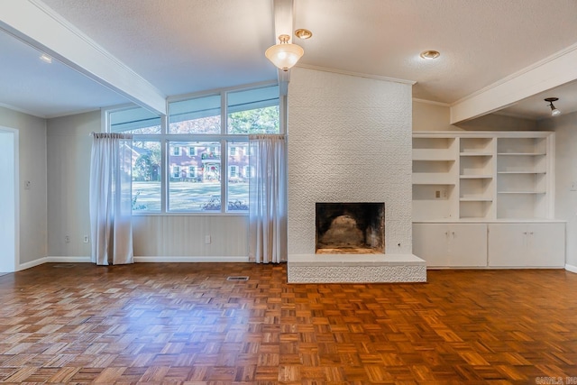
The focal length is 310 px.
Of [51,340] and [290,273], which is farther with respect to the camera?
[290,273]

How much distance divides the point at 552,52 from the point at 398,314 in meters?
3.02

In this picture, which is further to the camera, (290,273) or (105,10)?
(290,273)

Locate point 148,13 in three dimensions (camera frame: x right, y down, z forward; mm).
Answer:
(-1239, -1586, 2699)

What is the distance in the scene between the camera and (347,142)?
4.27 meters

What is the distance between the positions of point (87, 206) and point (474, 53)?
5969 millimetres

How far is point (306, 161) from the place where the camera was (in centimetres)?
426

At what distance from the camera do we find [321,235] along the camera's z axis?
4738 mm

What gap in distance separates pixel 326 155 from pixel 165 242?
310cm

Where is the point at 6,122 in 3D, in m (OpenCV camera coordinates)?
(-4.09, -1.02, 4.43)

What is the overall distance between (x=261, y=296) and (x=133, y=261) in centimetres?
278

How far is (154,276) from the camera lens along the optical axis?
4359mm

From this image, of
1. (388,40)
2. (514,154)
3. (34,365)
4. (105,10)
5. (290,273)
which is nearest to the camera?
(34,365)

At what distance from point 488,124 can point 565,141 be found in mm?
1055

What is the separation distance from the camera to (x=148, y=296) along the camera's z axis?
3.56 m

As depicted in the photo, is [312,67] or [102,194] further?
[102,194]

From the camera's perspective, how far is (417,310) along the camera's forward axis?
10.2ft

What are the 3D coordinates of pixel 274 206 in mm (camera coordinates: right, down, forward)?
(-231, 238, 5047)

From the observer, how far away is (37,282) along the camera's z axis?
404cm

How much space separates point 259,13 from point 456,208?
3.98m

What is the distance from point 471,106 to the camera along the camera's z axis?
4539mm

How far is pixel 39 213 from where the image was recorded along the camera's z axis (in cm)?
500

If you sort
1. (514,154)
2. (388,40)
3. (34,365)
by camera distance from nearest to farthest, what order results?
(34,365), (388,40), (514,154)
